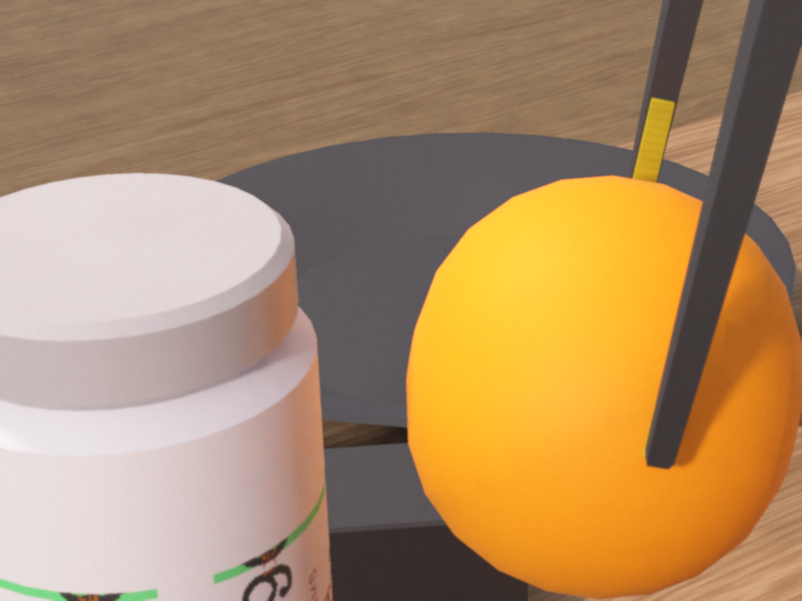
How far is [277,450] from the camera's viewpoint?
1.071ft

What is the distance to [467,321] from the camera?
350mm

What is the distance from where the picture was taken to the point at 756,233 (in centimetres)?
61.0

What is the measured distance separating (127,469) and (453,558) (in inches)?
6.38

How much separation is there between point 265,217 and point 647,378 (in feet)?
0.220

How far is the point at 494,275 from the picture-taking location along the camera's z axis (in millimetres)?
351

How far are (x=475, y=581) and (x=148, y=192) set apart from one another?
154mm

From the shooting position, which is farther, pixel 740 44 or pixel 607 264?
pixel 607 264

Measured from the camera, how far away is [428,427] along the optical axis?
14.08 inches

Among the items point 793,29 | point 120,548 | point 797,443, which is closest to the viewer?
point 793,29

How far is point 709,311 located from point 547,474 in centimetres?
4.3

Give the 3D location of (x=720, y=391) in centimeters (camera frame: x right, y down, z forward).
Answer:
(5.2, 1.5, 34.1)

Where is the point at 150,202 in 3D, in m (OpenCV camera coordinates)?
(-0.041, -0.016, 0.345)

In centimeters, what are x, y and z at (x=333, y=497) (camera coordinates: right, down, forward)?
(-1.5, 4.4, 46.9)

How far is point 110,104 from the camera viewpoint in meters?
3.307

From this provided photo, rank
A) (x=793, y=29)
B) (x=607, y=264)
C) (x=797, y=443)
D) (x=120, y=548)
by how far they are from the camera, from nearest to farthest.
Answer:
(x=793, y=29) < (x=120, y=548) < (x=607, y=264) < (x=797, y=443)

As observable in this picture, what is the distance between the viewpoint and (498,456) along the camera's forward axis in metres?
0.345

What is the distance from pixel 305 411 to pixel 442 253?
0.313 metres

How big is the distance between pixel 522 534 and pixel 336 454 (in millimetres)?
140

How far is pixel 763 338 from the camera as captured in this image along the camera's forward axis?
34.7cm

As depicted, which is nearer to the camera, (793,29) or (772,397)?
(793,29)

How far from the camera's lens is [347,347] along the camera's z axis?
59.0 centimetres

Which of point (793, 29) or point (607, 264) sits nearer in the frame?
point (793, 29)
